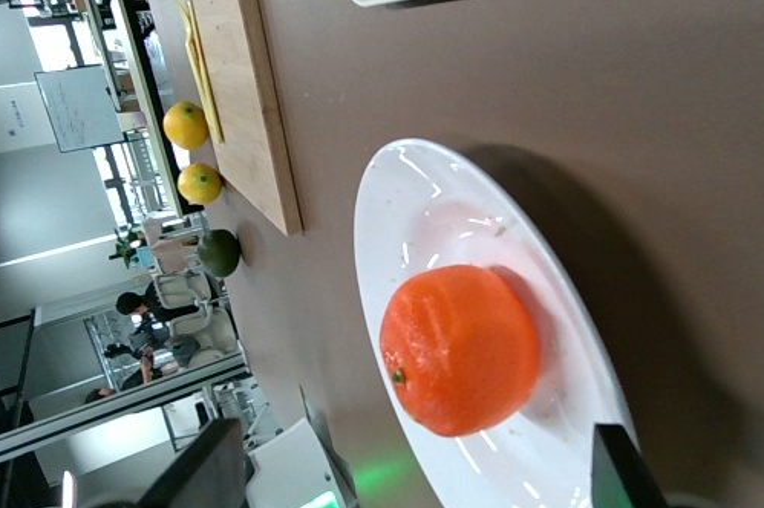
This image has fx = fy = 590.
(1) is it lined up with the white plate at column 510, row 484 within 4.5 centimetres or not
Solution: No
(2) Project the fingertip-to-orange at column 460, row 343 vector onto the approach axis: how long is it?
Solution: About 6.3 centimetres, forward only.
(3) How far back from the lens is the white plate at column 510, row 484?
Solution: I'd say 29.1 centimetres.
(4) For alignment with the orange at column 460, row 343, is a rightward move of the end effector required?
Solution: Yes
